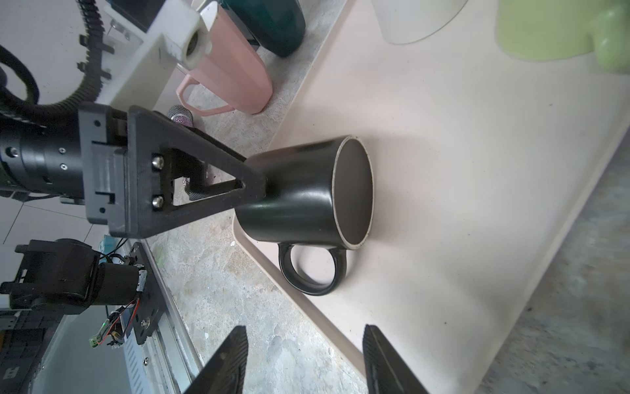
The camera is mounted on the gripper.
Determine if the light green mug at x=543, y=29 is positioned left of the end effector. No
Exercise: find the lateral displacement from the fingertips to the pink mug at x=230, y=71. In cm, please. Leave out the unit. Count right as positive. -8.9
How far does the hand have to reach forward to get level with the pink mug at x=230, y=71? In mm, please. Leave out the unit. 268
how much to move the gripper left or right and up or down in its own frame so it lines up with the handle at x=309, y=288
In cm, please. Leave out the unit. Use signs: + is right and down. 0.8, 5.8
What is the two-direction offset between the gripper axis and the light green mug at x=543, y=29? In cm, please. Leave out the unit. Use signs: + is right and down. 15.9, -12.2
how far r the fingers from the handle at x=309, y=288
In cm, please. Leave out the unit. 10.4
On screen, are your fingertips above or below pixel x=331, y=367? Above
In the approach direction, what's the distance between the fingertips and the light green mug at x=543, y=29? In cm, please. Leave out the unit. 11.6
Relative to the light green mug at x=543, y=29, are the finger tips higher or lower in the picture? Lower
